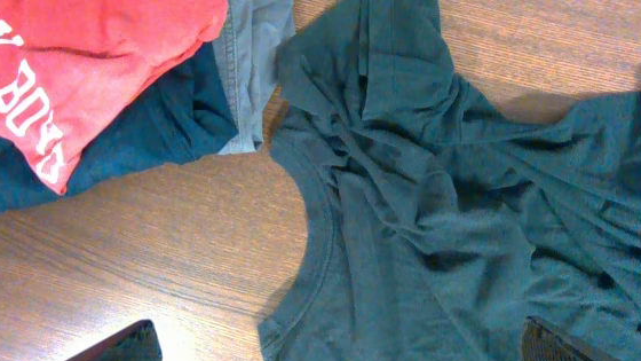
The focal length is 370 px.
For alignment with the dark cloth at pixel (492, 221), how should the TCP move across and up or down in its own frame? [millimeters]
129 right; 79 down
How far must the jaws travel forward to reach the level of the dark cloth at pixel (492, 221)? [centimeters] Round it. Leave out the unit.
21
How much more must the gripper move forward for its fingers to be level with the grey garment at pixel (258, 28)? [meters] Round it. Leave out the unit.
0.29
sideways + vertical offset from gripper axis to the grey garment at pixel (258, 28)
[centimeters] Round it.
7 left; 7 up
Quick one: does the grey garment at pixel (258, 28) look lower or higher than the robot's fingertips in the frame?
higher
